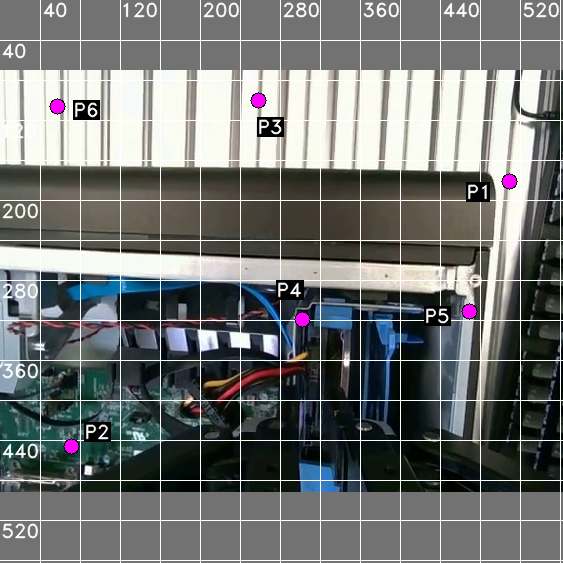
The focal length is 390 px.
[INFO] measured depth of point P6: 35 cm
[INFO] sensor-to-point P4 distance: 18 cm
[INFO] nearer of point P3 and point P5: Point P5
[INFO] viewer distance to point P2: 35 cm
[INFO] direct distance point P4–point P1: 24 cm
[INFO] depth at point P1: 31 cm
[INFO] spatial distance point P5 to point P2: 36 cm
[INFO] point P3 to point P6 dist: 19 cm
